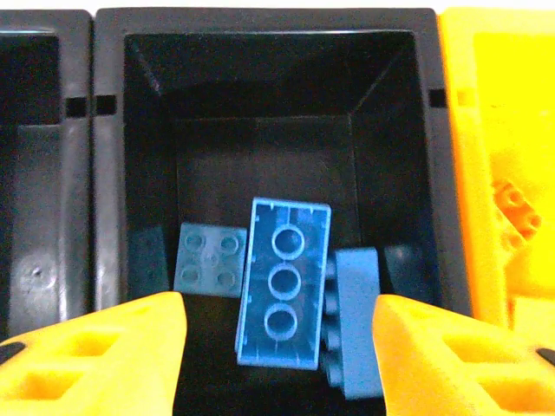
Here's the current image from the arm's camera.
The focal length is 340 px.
### Which of the two, the yellow bin seen at (x=495, y=87) or the spot at (x=426, y=345), is further from the camera?
a: the yellow bin seen at (x=495, y=87)
b: the spot at (x=426, y=345)
a: the yellow bin seen at (x=495, y=87)

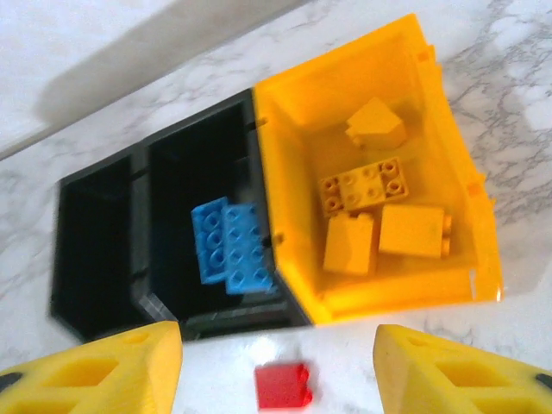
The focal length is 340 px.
### Which of the two, the spot at (x=46, y=283) or the spot at (x=491, y=268), is further from the camera?
a: the spot at (x=46, y=283)
b: the spot at (x=491, y=268)
a: the spot at (x=46, y=283)

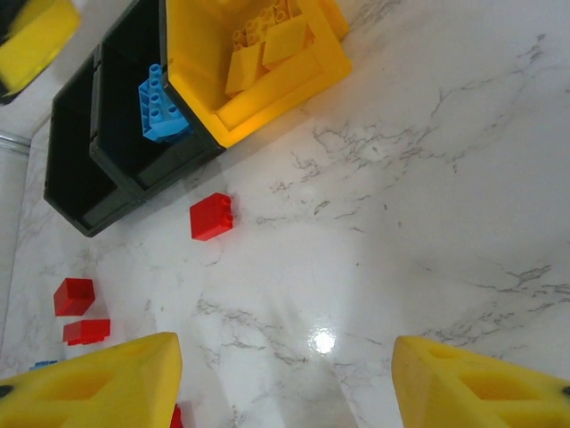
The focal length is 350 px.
### Which of the two, the bare marble table seen at (x=445, y=223) or the red lego seen at (x=212, y=217), is further from the camera?
a: the red lego
b: the bare marble table
a: the red lego

